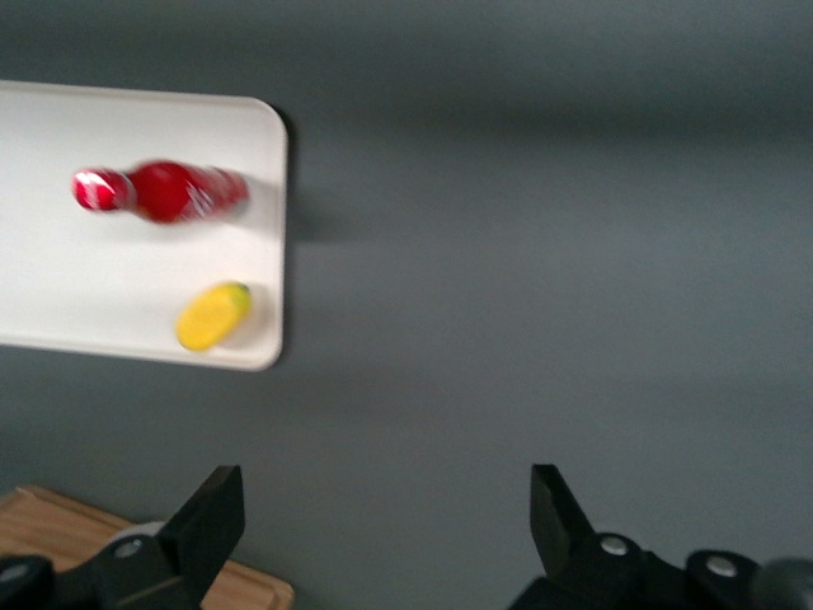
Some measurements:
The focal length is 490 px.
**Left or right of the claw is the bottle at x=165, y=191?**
left

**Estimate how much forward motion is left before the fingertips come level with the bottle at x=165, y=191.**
roughly 201 mm

